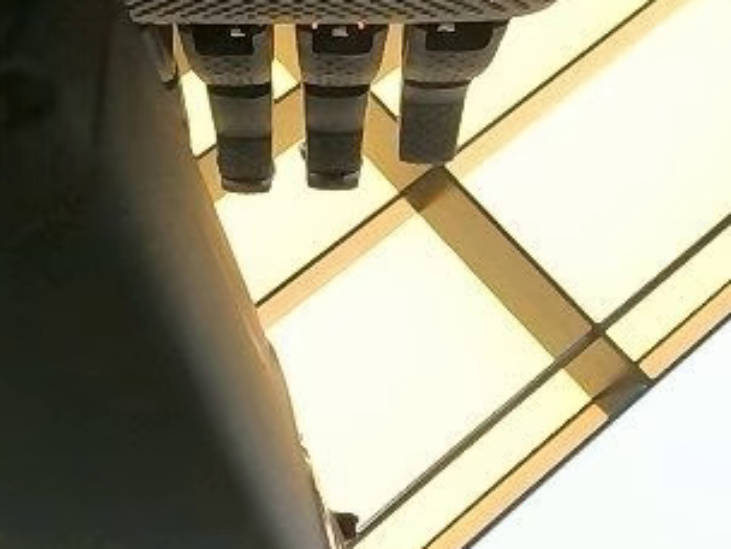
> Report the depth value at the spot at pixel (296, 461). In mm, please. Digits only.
77
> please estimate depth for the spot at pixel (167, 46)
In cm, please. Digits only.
12.8
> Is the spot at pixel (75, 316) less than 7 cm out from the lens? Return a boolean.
true
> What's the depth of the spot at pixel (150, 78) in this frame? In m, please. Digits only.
0.059
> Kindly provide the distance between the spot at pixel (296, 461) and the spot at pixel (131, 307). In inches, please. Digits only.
1.2
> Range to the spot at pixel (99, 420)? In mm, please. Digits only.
59
